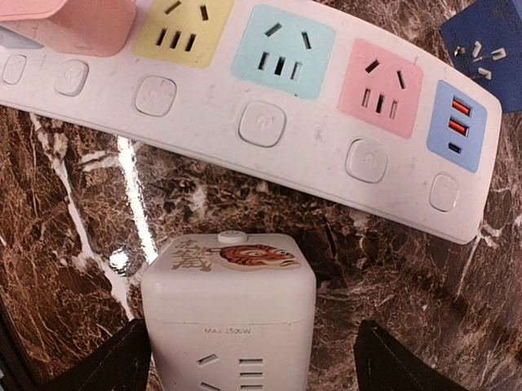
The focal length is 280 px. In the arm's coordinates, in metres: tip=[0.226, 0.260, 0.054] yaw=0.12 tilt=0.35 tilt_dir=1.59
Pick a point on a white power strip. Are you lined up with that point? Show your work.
White power strip: pixel (302, 103)
Going straight down, the gripper lands at: (254, 338)
Gap right in the image ~ 0.018 m
Gap up in the image ~ 0.085 m
Image right, in the arm's axes = (cos(yaw), sin(yaw)) = (cos(0.12), sin(0.12)) = (0.993, 0.120)
Image up, in the arm's axes = (-sin(yaw), cos(yaw)) = (-0.120, 0.993)
Move = gap right * image right + gap up * image up = 0.018 * (0.993, 0.120) + 0.085 * (-0.120, 0.993) = (0.008, 0.087) m
Target = tip + move = (0.226, 0.260) + (0.008, 0.087) = (0.234, 0.347) m
Distance to move = sqrt(0.008**2 + 0.087**2) = 0.087 m
Lined up (within 0.02 m)? 0.087 >= 0.02, so no
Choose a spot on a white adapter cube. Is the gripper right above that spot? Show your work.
White adapter cube: pixel (229, 296)
Going straight down, the gripper lands at: (254, 338)
Gap right in the image ~ -0.008 m
Gap up in the image ~ 0.025 m
Image right, in the arm's axes = (cos(yaw), sin(yaw)) = (cos(0.12), sin(0.12)) = (0.993, 0.120)
Image up, in the arm's axes = (-sin(yaw), cos(yaw)) = (-0.120, 0.993)
Move = gap right * image right + gap up * image up = -0.008 * (0.993, 0.120) + 0.025 * (-0.120, 0.993) = (-0.011, 0.024) m
Target = tip + move = (0.226, 0.260) + (-0.011, 0.024) = (0.215, 0.284) m
Distance to move = sqrt((-0.011)**2 + 0.024**2) = 0.026 m
Lined up (within 0.02 m)? 0.026 >= 0.02, so no
